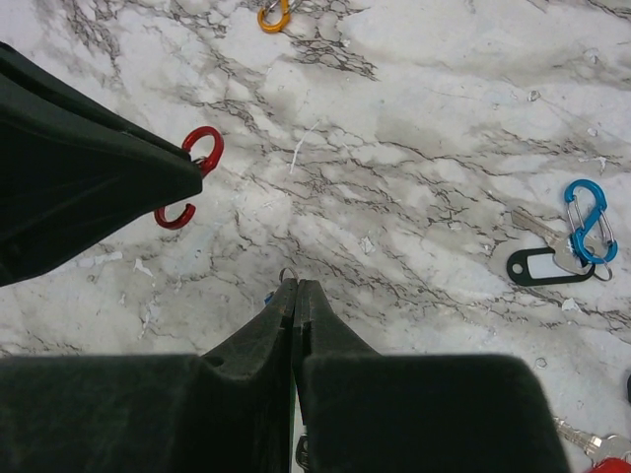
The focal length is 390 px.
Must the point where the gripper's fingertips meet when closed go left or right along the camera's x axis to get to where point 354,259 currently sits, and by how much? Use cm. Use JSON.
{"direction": "right", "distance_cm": 3.0}

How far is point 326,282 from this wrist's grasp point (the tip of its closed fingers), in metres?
0.101

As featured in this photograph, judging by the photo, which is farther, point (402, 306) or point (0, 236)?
point (402, 306)

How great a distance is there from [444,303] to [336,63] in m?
0.180

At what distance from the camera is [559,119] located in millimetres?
243

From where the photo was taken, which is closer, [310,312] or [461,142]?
[310,312]

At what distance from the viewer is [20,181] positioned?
0.120 meters

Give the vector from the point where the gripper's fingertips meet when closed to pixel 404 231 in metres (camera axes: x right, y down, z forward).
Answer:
(0.062, -0.023, 0.098)

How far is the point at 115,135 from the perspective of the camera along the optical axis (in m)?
0.131

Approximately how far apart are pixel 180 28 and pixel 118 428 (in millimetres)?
339

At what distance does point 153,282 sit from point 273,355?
218 millimetres

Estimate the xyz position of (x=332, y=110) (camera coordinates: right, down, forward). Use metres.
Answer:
(0.011, -0.088, 0.269)

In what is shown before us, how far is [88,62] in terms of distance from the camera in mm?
311

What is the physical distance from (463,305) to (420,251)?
4.1 cm

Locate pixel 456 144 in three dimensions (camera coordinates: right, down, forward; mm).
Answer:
(91, -61, 251)

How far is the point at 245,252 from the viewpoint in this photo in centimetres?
26.1

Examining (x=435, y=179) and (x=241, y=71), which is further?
(x=241, y=71)

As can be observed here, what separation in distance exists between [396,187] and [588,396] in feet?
0.530

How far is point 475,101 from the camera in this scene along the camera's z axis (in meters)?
0.254

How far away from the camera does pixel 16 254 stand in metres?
0.129

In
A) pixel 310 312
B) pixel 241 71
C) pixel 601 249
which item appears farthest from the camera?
pixel 241 71

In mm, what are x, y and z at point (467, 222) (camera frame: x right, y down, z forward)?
(94, -10, 242)

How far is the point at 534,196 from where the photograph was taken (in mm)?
238

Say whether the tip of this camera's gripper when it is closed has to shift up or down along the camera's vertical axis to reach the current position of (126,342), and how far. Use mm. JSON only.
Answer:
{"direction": "down", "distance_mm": 53}

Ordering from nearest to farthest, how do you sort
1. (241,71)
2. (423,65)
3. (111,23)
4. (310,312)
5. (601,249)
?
(310,312) → (601,249) → (423,65) → (241,71) → (111,23)

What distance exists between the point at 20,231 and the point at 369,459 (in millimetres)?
135

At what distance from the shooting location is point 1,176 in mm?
115
